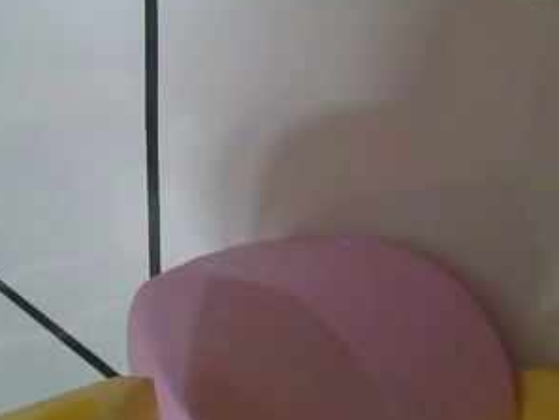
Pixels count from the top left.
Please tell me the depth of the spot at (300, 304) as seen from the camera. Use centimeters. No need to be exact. That's 9 centimeters.
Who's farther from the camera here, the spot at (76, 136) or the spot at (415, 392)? the spot at (76, 136)
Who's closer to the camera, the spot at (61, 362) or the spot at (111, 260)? the spot at (111, 260)
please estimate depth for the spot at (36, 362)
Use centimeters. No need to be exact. 21 centimeters from the camera.
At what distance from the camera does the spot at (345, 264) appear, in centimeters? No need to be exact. Close to 10 centimeters.
